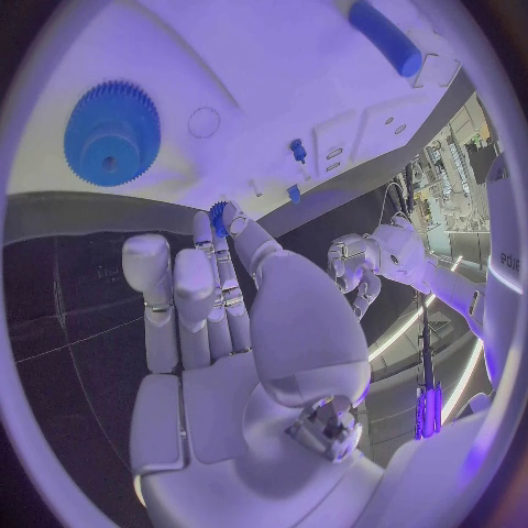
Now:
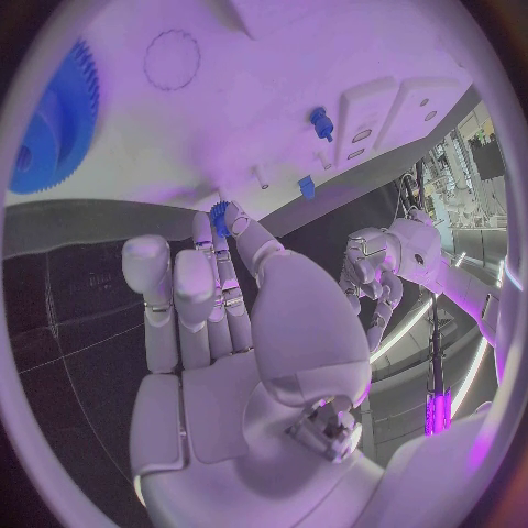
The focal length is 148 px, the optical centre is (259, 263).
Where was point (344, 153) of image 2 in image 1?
[322, 167]
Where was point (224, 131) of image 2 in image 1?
[231, 159]
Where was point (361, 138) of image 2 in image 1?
[334, 155]
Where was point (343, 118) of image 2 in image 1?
[316, 144]
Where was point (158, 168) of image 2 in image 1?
[185, 180]
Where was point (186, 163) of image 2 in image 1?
[204, 178]
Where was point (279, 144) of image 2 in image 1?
[269, 164]
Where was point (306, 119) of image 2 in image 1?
[287, 147]
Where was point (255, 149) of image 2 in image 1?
[251, 168]
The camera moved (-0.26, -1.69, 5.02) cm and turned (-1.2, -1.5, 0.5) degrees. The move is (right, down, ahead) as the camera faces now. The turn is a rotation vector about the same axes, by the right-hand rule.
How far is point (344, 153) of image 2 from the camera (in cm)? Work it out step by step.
Same point in image 1: (322, 167)
Lens distortion: too large to triangulate
Depth ≈ 14.2 cm
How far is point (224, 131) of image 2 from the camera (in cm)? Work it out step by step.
Same point in image 1: (231, 159)
Lens distortion: too large to triangulate
Depth ≈ 8.0 cm
